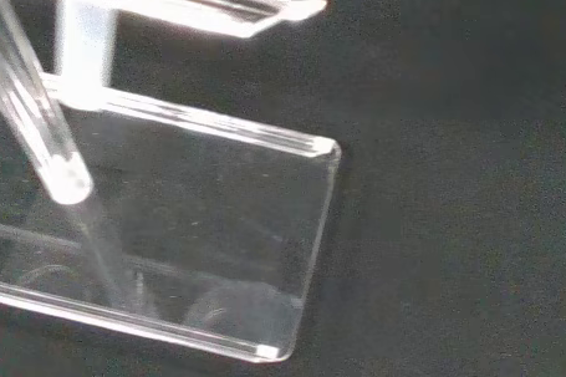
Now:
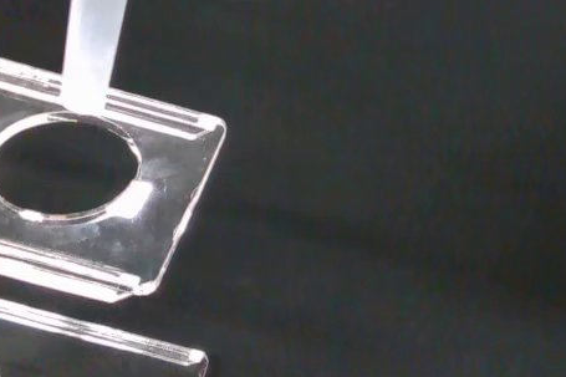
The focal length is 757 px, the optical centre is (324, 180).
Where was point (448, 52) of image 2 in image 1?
out of view
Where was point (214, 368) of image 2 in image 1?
[347, 160]
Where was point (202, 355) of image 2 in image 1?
[331, 143]
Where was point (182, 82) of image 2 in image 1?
out of view
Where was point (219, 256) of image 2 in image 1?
[338, 22]
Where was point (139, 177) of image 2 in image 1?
out of view
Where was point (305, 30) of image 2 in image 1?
out of view
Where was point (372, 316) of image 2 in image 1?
[540, 90]
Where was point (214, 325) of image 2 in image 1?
[341, 107]
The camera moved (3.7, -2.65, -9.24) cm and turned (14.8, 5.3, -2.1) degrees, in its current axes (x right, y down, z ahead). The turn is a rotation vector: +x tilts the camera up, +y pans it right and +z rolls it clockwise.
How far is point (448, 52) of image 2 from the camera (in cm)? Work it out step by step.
Same point in image 1: out of view, so can't triangulate
Depth: about 63.5 cm
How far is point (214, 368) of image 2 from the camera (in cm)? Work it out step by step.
Same point in image 1: (347, 160)
Lens distortion: small
With the camera's turn undone = (347, 160) rotated by (-14.8, -5.3, 2.1) degrees = (273, 359)
Disparity in x = 273 - 214 = 59 px
Pixels from centre = 273 - 324 = -51 px
Depth = (focal length * move right - pixels from centre * move ahead) / disparity = (757 * 3.7 - (-51) * (-9.24)) / 59 = (2800.9 - 471.24) / 59 = 2329.66 / 59 = 39.5 cm
